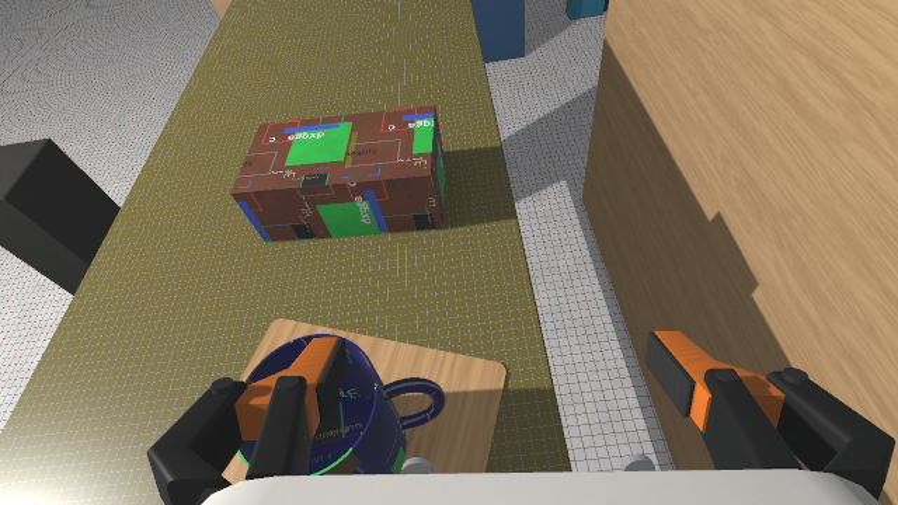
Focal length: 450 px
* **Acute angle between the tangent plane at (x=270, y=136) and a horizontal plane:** 0 deg
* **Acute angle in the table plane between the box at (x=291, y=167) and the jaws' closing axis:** 1 deg
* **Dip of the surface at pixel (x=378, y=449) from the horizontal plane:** 88 deg
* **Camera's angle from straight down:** 39 deg
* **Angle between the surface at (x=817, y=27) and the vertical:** 0 deg
